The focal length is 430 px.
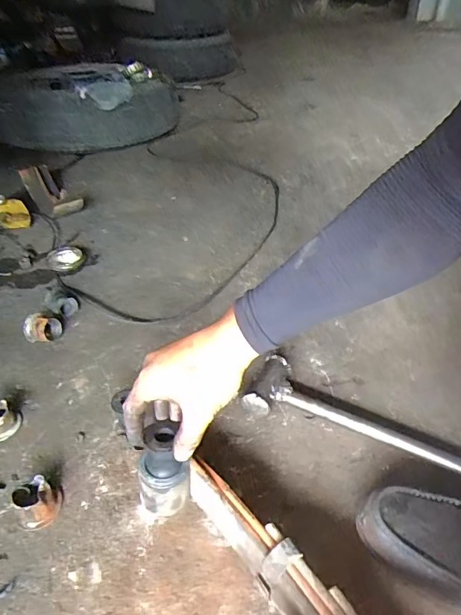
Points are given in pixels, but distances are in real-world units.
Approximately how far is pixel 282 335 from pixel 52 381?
0.444 metres

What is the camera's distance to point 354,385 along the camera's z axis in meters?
0.677

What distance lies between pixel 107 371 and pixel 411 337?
0.532m

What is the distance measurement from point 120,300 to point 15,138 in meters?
0.868

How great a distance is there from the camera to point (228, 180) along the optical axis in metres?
1.331

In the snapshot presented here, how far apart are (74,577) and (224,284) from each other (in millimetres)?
575

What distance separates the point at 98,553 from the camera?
0.478 metres

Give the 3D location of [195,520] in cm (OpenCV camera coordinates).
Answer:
(-4.2, 25.1, 50.5)

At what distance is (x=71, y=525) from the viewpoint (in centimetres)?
50.2

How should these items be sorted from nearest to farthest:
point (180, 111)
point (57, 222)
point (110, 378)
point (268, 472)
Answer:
point (268, 472)
point (110, 378)
point (57, 222)
point (180, 111)

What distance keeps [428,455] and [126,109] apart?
1339 mm

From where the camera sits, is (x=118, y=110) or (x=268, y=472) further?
(x=118, y=110)

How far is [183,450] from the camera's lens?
436 mm

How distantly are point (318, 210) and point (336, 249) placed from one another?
842 millimetres

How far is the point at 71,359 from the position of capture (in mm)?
723

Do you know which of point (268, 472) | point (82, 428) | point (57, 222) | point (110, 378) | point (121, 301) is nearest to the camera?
point (268, 472)

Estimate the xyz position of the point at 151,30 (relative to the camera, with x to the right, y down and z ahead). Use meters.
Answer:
(-0.398, -1.383, 2.145)

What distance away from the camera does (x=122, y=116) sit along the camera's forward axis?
4.646ft

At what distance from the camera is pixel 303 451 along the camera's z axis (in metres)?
0.576

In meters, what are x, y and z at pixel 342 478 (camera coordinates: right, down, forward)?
(0.144, 0.219, 0.550)

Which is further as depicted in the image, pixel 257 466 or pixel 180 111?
pixel 180 111

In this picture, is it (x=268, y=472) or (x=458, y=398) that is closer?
(x=268, y=472)

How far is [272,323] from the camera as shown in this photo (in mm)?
395
